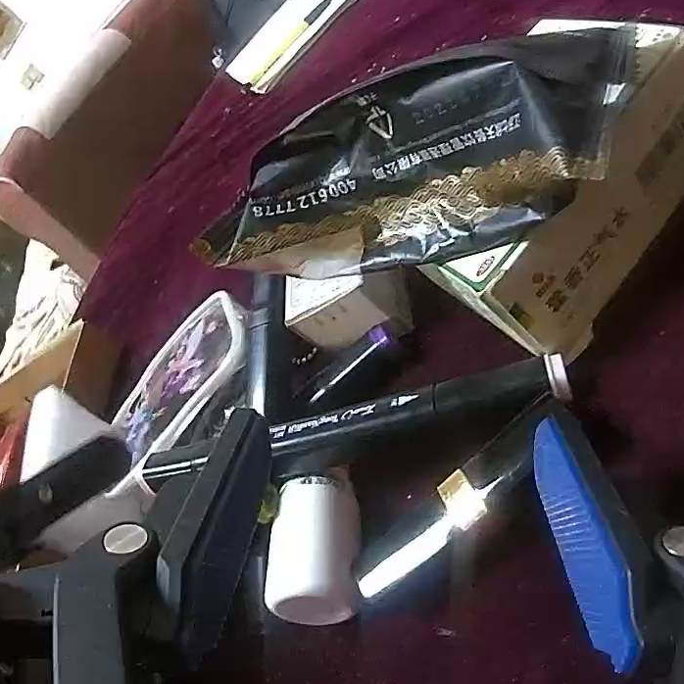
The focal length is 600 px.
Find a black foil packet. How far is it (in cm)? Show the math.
Position in the image: (436, 162)
Edges: (394, 70), (447, 260)
Size in pixels = sqrt((447 - 394)**2 + (260 - 70)**2) = 197 px
Real size ~ 5.2 cm
Depth = focal length * real size / size in pixels = 600 * 5.2 / 197 = 15.8 cm
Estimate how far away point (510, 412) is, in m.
0.162
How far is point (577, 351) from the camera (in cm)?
16.6
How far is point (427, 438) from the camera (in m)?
0.182
